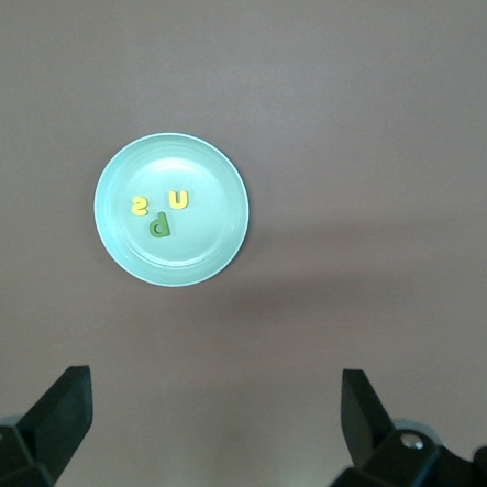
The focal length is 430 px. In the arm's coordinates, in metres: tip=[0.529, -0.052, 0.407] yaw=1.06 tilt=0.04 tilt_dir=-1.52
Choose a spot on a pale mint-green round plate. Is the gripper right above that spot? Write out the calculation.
Pale mint-green round plate: at (172, 201)
Spot straight below the gripper: (249, 227)
Error right in the image ≈ -0.100 m
Error up in the image ≈ 0.036 m
Image right, in the arm's axes = (cos(yaw), sin(yaw)) = (cos(1.06), sin(1.06)) = (0.489, 0.872)
Image up, in the arm's axes = (-sin(yaw), cos(yaw)) = (-0.872, 0.489)
Move = error right × image right + error up × image up = -0.100 × (0.489, 0.872) + 0.036 × (-0.872, 0.489) = (-0.080, -0.070) m
Goal = tip + move = (0.529, -0.052) + (-0.080, -0.070) = (0.449, -0.122) m
Distance to move = √((-0.080)² + (-0.070)²) = 0.106 m
Lined up (within 0.02 m)? 0.106 ≥ 0.02, so no
